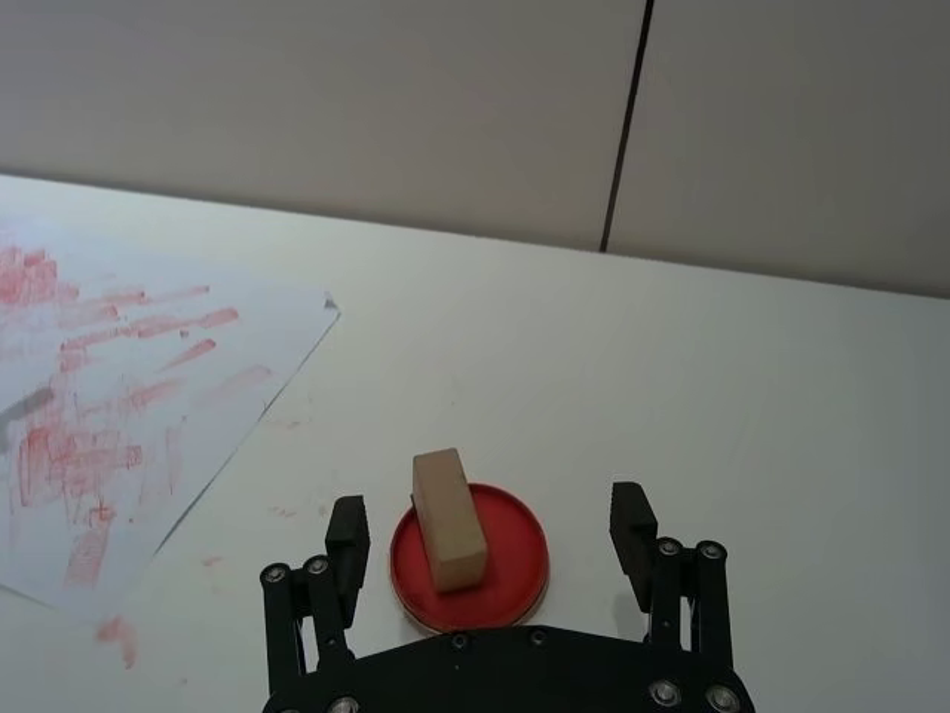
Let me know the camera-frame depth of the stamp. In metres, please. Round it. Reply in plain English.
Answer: The depth is 0.21 metres.
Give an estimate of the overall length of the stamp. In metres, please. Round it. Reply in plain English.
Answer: Roughly 0.05 metres at its longest.
